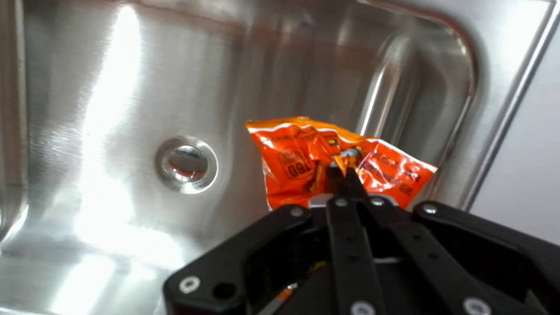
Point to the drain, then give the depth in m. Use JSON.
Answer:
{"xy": [187, 163], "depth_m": 0.349}

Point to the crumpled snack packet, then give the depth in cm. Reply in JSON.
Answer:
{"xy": [313, 162], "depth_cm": 16.9}

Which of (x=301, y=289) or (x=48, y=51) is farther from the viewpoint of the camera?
(x=48, y=51)

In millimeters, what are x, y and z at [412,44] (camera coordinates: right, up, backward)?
(107, 94, -266)

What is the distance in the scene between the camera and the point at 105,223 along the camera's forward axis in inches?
14.52

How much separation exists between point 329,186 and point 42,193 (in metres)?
0.355

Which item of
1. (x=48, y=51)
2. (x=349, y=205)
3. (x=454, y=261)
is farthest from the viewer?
(x=48, y=51)

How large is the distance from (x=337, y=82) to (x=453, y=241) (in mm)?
226

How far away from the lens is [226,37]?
30.9 centimetres

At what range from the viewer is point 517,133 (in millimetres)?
232

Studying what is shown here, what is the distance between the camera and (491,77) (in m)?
0.215

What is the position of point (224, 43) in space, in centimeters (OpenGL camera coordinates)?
(-5.6, 11.2, -31.0)

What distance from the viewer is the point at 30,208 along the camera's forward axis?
14.20 inches

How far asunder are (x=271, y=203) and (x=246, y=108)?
0.177 m

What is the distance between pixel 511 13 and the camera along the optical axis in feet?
0.671

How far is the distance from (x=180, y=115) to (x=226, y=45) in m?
0.086

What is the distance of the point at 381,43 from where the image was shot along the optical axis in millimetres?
289

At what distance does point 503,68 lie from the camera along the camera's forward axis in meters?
0.214
